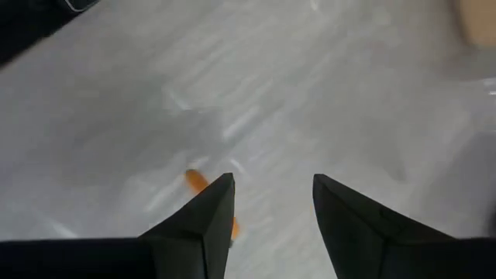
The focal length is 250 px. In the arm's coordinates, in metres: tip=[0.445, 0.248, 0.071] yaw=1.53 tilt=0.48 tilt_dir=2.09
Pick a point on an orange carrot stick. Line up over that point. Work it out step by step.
Orange carrot stick: at (198, 182)
Spot straight below the gripper: (226, 159)
Offset right in the picture ≈ -0.019 m
Offset up in the picture ≈ -0.013 m
Picture right, in the arm's axes = (cos(yaw), sin(yaw)) = (cos(1.53), sin(1.53)) = (0.041, 0.999)
Picture up, in the arm's axes = (-sin(yaw), cos(yaw)) = (-0.999, 0.041)
Move = offset right × picture right + offset up × picture up = -0.019 × (0.041, 0.999) + (-0.013) × (-0.999, 0.041) = (0.012, -0.020) m
Target = tip + move = (0.445, 0.248) + (0.012, -0.020) = (0.457, 0.228) m
Length of the move = √(0.012² + (-0.020)²) = 0.023 m
Lined up to begin with (within 0.02 m)? 0.023 ≥ 0.02, so no
